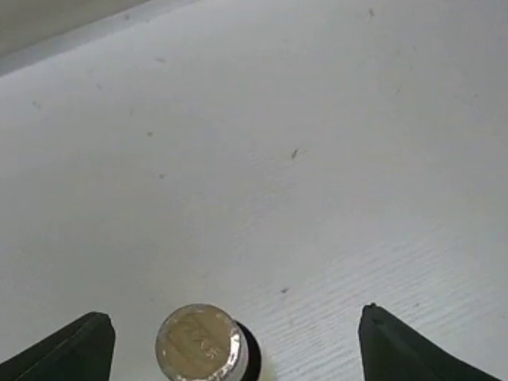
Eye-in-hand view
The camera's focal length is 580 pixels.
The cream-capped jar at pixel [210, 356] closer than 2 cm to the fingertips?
nope
